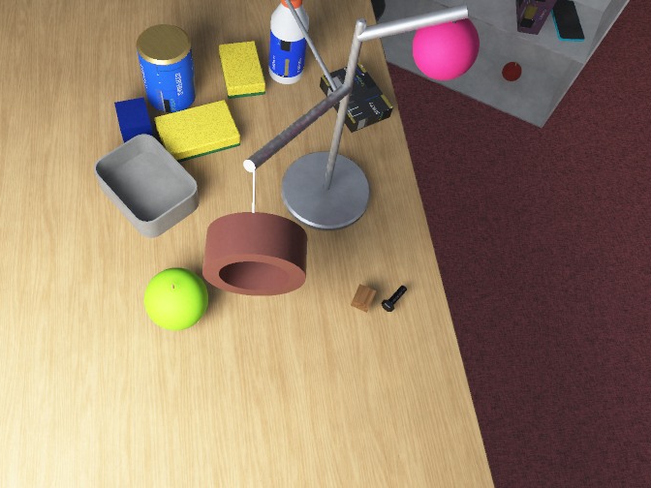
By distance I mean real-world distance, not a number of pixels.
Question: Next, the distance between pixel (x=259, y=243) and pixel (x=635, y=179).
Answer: 169.8 cm

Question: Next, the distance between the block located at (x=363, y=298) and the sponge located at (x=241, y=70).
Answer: 40.6 cm

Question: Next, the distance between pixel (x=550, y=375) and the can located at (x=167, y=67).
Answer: 127.5 cm

